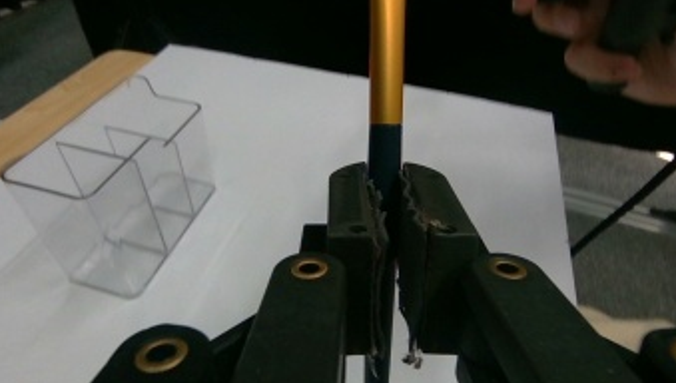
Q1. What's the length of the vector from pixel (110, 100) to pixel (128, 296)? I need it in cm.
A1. 14.5 centimeters.

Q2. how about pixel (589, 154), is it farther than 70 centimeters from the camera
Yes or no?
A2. Yes.

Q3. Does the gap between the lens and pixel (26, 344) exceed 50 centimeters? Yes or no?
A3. No.

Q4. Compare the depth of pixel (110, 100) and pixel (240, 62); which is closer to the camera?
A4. Pixel (110, 100).

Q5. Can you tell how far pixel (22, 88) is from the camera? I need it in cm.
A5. 168.4 centimeters.

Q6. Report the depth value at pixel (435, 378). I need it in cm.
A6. 27.8 centimeters.

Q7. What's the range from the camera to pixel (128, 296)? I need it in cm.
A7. 31.1 centimeters.

